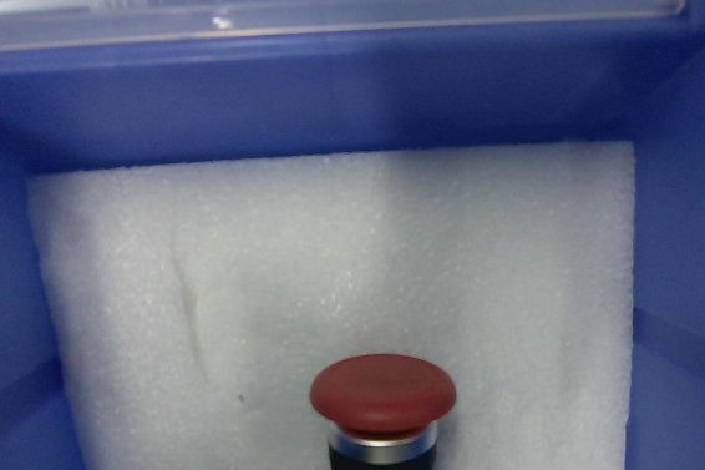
Going straight to the red button near (380,393) from the foam, does the wrist move toward the image's left or right side?
Options: right | left
right
Which way, left or right, should the robot turn its wrist to bring the foam to the middle of the picture?
Options: right | left
left
